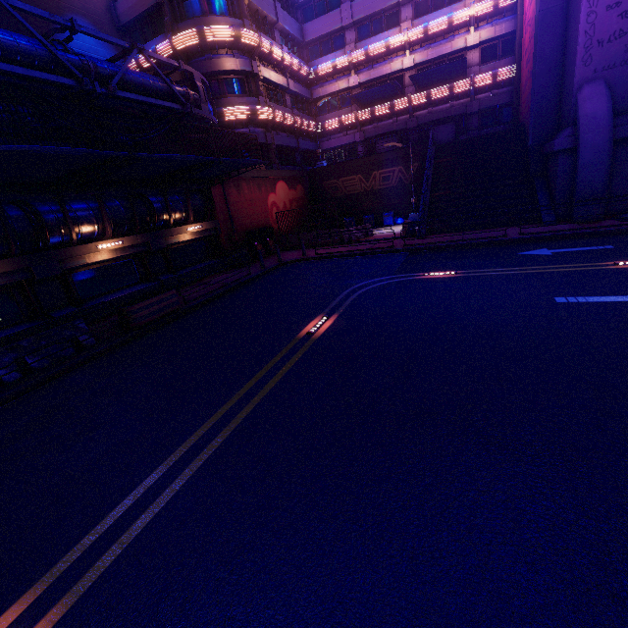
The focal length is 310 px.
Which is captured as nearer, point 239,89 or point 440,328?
point 440,328

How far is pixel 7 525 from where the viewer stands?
4.24 m

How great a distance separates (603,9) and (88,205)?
2380 centimetres

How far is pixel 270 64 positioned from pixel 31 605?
32.6 metres

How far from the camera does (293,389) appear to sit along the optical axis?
20.3ft

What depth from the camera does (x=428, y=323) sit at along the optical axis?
26.2 feet

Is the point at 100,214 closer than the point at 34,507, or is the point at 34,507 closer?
the point at 34,507

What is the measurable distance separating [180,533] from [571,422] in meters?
5.22

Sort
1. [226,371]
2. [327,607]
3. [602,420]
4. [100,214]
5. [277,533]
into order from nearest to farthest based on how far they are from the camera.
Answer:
1. [327,607]
2. [277,533]
3. [602,420]
4. [226,371]
5. [100,214]

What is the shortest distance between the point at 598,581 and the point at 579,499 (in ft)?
2.67

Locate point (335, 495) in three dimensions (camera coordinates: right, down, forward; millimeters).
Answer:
(257, 2208, 3830)

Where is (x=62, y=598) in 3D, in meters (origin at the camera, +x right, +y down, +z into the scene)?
(-2.60, 2.94, 3.25)

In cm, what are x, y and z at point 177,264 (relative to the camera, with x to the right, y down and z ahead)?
(-779, -282, 1788)

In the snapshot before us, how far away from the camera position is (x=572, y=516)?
315cm

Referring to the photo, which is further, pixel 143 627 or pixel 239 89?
pixel 239 89

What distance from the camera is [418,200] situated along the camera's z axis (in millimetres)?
27219

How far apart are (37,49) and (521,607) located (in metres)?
17.3

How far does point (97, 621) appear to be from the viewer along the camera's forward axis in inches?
118

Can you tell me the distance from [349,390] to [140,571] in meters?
3.78

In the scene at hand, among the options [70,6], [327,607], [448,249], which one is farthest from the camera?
[70,6]

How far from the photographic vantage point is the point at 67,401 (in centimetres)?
730

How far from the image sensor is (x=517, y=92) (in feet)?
80.7

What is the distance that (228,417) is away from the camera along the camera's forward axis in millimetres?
5676
